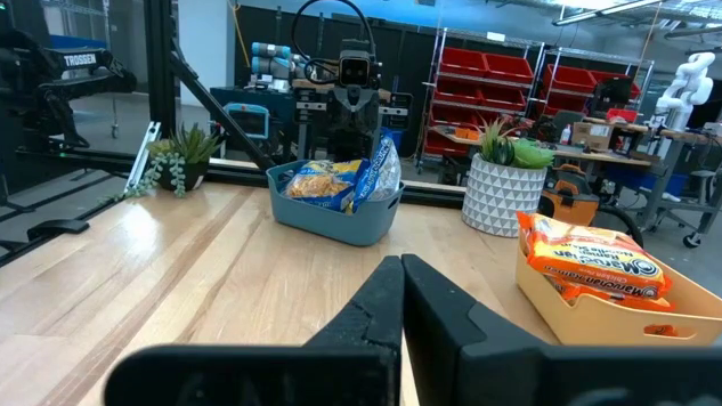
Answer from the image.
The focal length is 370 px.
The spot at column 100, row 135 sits 3.53 metres from the camera.
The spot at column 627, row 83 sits 3.64 metres from the camera.
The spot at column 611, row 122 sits 3.43 metres from the camera.
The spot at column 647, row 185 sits 3.17 metres from the camera.
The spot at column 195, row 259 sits 0.45 metres from the camera.
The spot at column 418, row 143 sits 4.39 metres from the camera.
